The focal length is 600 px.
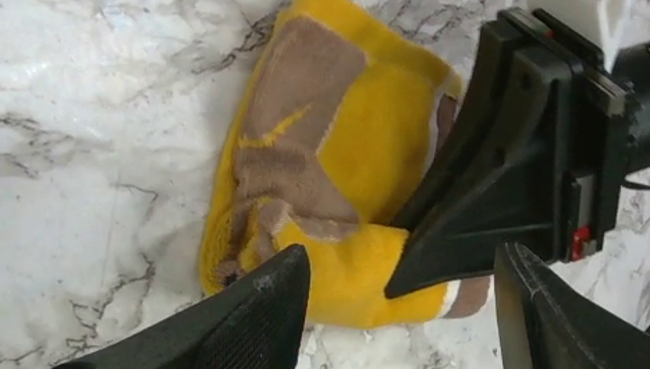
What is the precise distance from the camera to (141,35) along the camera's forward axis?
0.241m

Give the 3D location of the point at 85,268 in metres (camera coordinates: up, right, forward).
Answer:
(-0.029, -0.083, 0.230)

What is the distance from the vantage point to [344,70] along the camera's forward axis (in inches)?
11.05

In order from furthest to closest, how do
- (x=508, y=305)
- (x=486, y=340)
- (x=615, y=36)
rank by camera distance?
(x=486, y=340), (x=615, y=36), (x=508, y=305)

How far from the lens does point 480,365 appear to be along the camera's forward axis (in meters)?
0.368

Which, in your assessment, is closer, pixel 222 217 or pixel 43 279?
pixel 43 279

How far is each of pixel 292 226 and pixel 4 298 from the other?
0.094 m

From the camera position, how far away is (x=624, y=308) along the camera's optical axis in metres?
0.496

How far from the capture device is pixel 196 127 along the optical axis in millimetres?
255

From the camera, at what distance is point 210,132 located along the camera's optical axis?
25.8 centimetres

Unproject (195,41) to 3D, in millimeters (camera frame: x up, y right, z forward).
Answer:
(58, -51, 255)

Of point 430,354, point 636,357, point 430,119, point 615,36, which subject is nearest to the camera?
point 636,357

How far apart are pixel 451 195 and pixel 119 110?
0.435ft

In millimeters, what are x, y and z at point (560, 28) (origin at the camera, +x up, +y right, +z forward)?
(62, 92, 226)

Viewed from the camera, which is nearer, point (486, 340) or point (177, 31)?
point (177, 31)

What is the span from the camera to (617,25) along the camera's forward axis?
0.673ft

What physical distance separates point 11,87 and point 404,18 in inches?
7.58

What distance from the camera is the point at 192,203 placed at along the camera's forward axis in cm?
25.4

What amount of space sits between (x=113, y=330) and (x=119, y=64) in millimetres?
97

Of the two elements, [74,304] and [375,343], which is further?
[375,343]

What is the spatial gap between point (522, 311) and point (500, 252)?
0.032 metres

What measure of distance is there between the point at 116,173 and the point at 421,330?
0.603 ft

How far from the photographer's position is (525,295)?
103 mm
